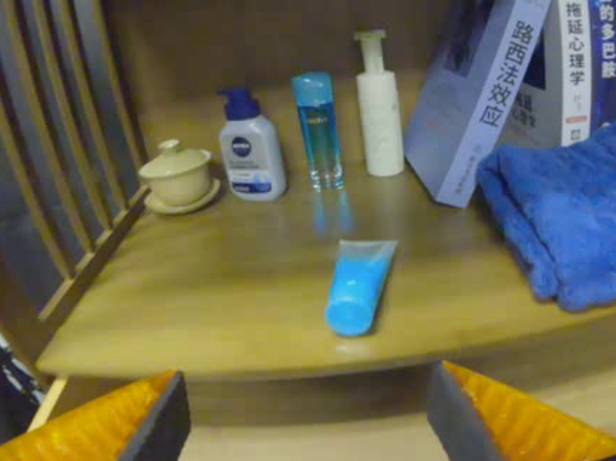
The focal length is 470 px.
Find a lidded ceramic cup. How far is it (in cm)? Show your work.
Pixel: (178, 177)
Edge pixels: (143, 187), (214, 166)
Apparent span = √((214 - 143)² + (187 - 166)²) = 74 px
Real span ≈ 8.4 cm
Depth = focal length · real span / apparent span = 470 · 8.4 / 74 = 53.4 cm
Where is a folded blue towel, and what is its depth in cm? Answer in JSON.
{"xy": [606, 218], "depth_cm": 26.7}
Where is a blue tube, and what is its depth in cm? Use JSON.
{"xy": [359, 288], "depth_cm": 28.9}
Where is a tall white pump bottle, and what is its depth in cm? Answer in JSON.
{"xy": [380, 104], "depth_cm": 49.9}
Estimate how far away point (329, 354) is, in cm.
27.8
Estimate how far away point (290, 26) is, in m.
0.511
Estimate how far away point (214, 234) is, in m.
0.460
